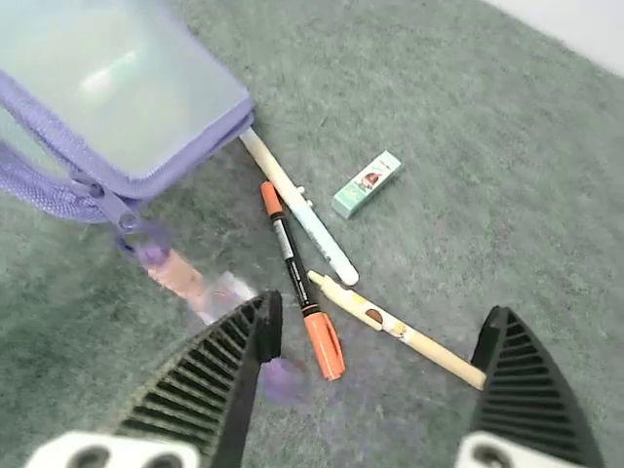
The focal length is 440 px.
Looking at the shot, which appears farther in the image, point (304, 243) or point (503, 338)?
point (304, 243)

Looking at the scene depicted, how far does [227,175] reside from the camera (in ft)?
1.07

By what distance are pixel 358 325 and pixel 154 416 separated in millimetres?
215

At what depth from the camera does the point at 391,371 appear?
278 millimetres

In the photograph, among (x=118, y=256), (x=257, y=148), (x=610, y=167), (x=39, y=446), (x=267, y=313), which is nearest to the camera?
(x=267, y=313)

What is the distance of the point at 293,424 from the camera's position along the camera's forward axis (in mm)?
257

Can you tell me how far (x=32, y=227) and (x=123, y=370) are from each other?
11.4cm

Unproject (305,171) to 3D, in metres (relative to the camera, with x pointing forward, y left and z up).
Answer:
(0.337, 0.012, 0.049)

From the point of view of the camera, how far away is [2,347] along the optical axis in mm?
254

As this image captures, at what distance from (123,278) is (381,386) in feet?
0.58

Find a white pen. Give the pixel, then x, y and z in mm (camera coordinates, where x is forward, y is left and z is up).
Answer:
(302, 211), at (312, 13, 17)

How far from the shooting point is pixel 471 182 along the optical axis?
13.95 inches

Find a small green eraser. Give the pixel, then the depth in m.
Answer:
(367, 184), 0.321 m

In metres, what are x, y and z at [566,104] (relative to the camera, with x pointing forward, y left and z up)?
(0.411, -0.229, 0.121)

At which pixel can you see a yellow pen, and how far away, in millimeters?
(395, 331), 282 millimeters

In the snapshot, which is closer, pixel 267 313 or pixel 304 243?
pixel 267 313

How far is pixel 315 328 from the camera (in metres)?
0.28

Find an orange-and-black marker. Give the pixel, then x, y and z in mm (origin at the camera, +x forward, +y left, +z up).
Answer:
[296, 279], at (289, 16, -30)

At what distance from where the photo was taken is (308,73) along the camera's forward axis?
15.03 inches

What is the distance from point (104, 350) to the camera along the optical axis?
10.26 inches

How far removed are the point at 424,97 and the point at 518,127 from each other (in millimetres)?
86
